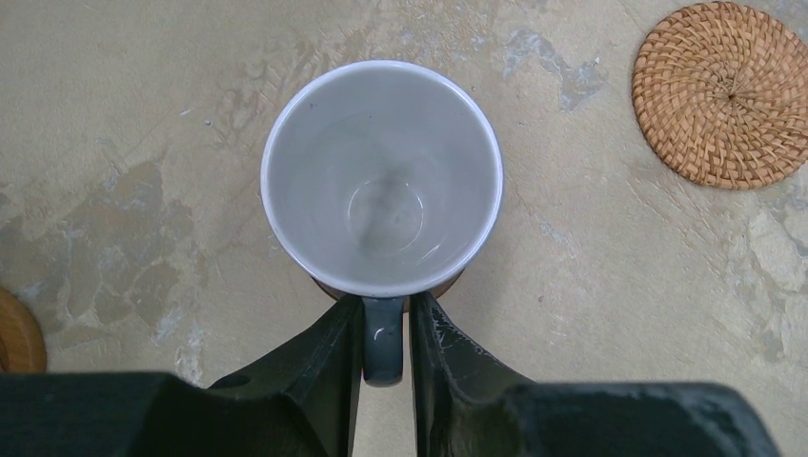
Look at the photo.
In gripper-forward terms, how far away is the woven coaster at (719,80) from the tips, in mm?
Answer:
Roughly 127 mm ahead of the tips.
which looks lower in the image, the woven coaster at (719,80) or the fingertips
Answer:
The fingertips are lower in the image.
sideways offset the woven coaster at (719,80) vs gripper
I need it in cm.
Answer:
That's 17.6 cm right.
